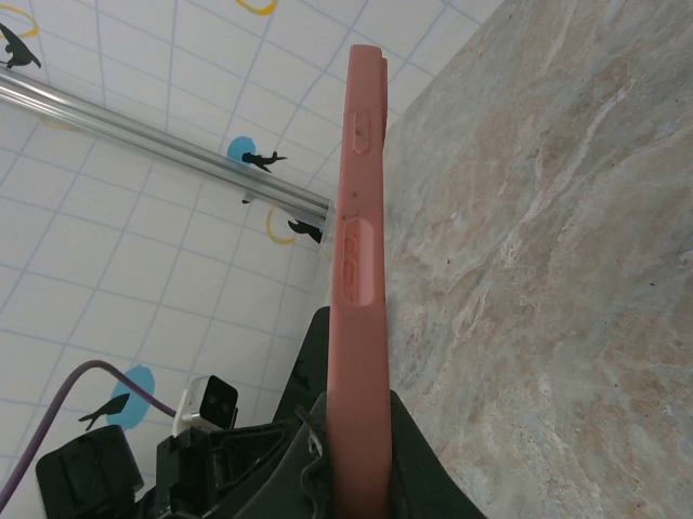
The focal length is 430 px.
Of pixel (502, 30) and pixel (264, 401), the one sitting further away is pixel (264, 401).
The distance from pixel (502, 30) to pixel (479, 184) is 6 inches.
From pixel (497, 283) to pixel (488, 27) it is 11 inches.
